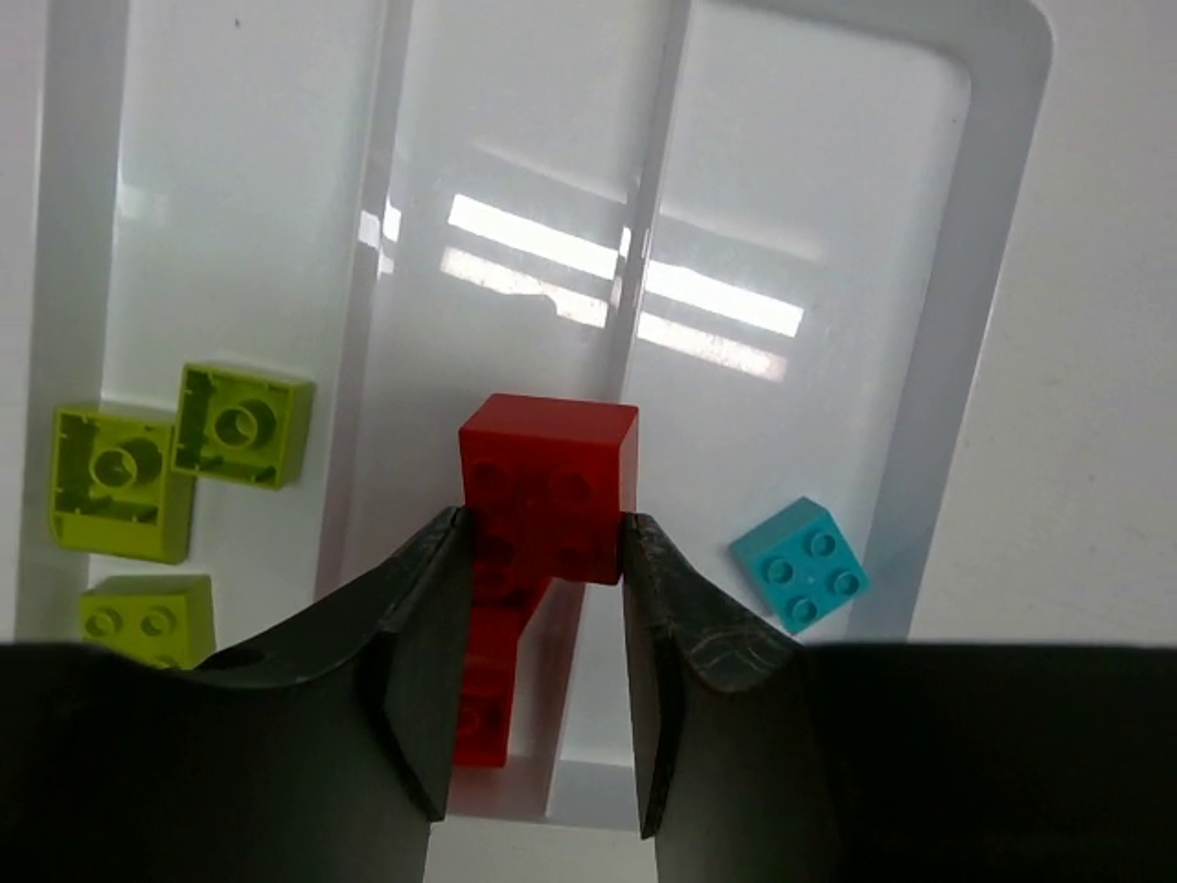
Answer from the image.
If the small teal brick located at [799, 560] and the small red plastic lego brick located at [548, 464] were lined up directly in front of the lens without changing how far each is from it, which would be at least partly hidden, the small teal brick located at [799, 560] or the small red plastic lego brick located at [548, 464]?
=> the small teal brick
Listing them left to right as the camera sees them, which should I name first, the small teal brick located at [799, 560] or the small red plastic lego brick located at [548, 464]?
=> the small red plastic lego brick
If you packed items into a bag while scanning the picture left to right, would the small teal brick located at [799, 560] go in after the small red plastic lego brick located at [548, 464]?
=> yes
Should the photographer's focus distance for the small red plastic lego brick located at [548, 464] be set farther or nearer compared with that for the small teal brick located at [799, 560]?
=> nearer
